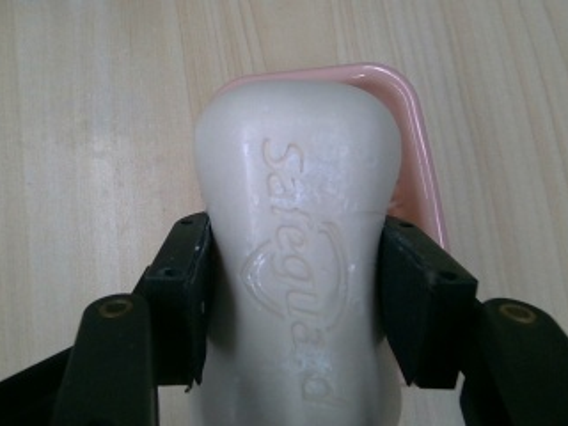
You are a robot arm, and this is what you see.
> The pink dish @ column 414, row 169 or the point at column 290, row 352, farther from camera?
the pink dish @ column 414, row 169
> Which one is more in the foreground, the point at column 533, row 75 or the point at column 430, row 332?
the point at column 430, row 332
> in the picture how much farther away the point at column 15, row 348 is than the point at column 465, row 348
Don't use digits.
nine centimetres
> What's the range from the camera to the point at column 517, row 228? Don't use digits.
eighteen centimetres
> Let me know the depth of the point at column 57, row 107. Don't use digits.
eighteen centimetres
> From the pink dish @ column 414, row 169, how far is the point at column 517, row 228? Don't use digits.
seven centimetres
